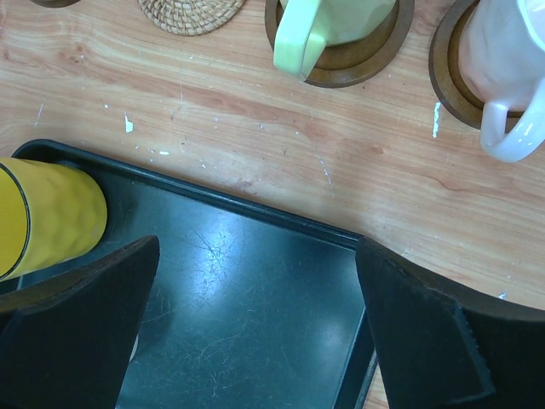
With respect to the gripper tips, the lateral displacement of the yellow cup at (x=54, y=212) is 14.6 centimetres to the left.
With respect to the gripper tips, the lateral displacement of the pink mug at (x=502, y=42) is 12.5 centimetres to the right.
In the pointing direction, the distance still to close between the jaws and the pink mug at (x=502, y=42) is 8.8 centimetres.
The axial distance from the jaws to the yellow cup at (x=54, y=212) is 6.3 centimetres.
